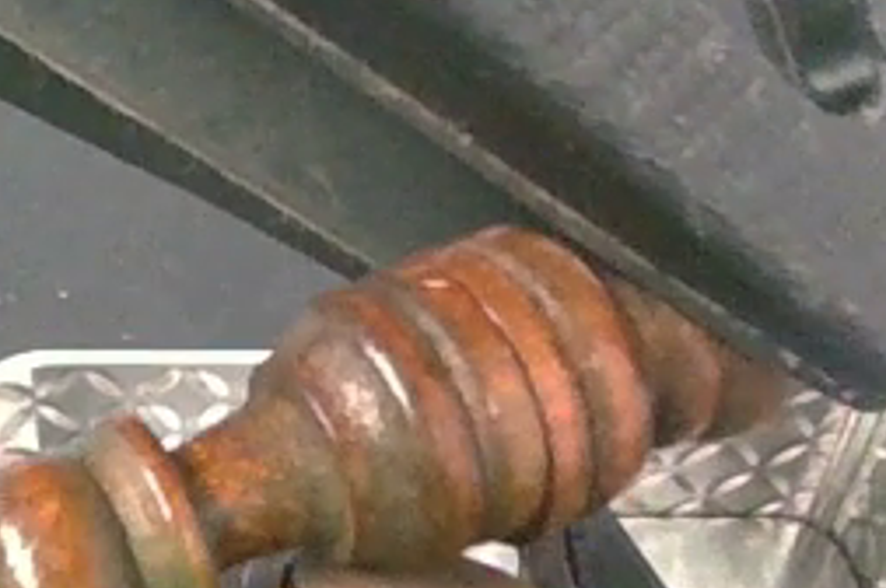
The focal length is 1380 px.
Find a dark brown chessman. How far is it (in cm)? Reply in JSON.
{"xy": [471, 397], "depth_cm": 6.7}
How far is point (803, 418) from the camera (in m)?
0.263
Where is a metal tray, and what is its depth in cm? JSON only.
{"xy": [821, 540], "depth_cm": 27.7}
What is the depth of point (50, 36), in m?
0.080
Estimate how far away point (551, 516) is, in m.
0.071
